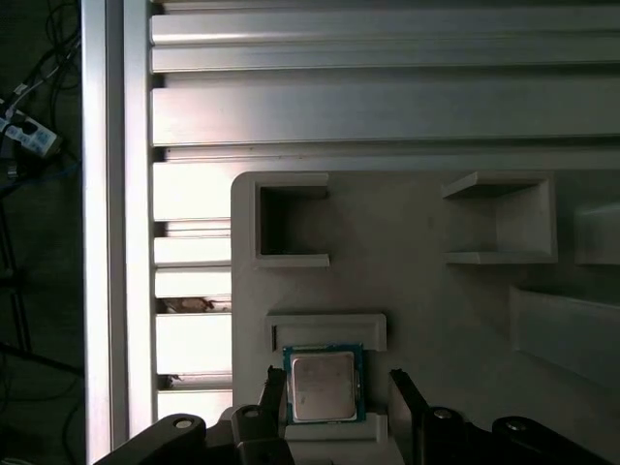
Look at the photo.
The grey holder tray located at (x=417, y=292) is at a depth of 193 mm.
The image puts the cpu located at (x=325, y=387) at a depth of 178 mm.
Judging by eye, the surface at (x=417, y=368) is 192 mm from the camera.
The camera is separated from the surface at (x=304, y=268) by 193 mm.
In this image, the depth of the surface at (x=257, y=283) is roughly 193 mm.
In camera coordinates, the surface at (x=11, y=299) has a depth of 1022 mm.
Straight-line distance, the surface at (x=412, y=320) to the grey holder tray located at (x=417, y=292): 14 mm.
